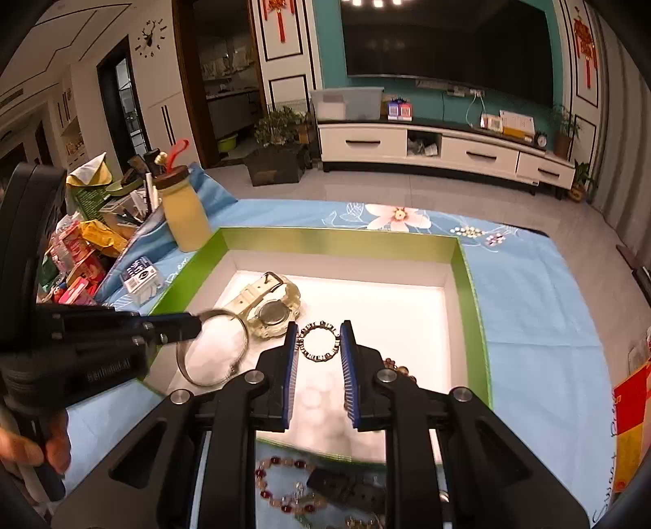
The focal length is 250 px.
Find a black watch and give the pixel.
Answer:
(350,490)

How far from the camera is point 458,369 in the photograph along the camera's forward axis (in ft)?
0.565

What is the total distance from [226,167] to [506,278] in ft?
8.575

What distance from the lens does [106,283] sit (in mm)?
306

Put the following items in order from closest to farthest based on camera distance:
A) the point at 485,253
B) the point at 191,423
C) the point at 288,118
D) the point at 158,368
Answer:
1. the point at 191,423
2. the point at 158,368
3. the point at 485,253
4. the point at 288,118

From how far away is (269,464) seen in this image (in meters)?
0.148

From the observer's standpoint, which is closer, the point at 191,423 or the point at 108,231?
the point at 191,423

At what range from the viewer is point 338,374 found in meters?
0.208

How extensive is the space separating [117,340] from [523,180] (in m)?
2.076

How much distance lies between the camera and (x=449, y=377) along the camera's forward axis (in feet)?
0.612

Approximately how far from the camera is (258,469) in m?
0.144

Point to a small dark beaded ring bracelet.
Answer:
[320, 342]

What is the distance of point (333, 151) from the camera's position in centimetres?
162.4

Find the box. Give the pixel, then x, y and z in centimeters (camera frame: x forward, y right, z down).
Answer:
(464,277), at (19.4, 12.5, 1.1)

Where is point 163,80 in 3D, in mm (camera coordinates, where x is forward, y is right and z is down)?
(1677, -1659, -1936)

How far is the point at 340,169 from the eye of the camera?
1761 mm

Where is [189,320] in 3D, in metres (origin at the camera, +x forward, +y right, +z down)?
(0.159, -0.095, 0.040)

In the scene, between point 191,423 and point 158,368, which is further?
point 158,368

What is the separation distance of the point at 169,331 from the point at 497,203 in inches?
68.67

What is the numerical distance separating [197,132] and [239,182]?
3.052 feet

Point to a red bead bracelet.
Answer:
(281, 484)

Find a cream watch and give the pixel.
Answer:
(269, 303)
